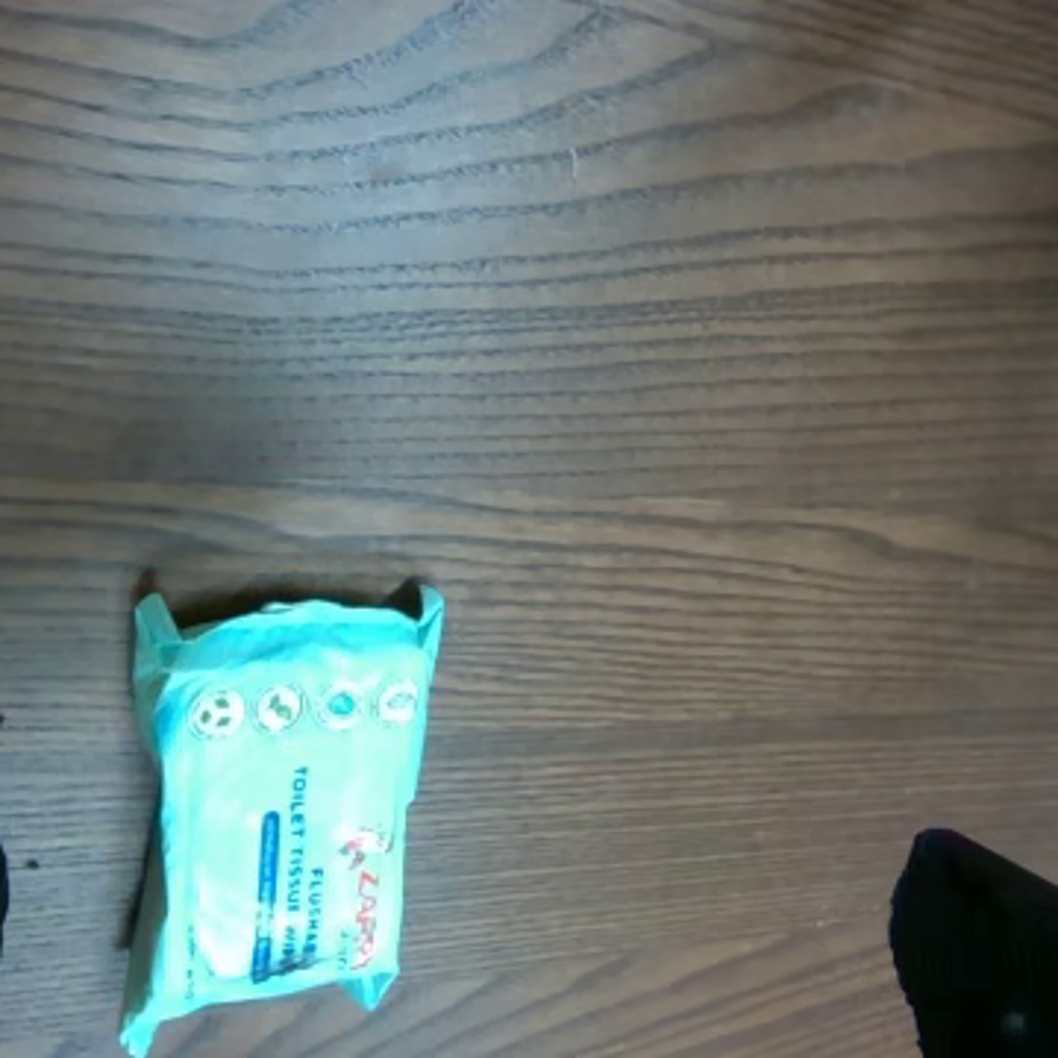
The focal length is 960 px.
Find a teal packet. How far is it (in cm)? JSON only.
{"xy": [280, 692], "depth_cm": 23.1}
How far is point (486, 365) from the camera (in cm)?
24.5
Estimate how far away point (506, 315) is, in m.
0.242
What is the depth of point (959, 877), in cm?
8.5
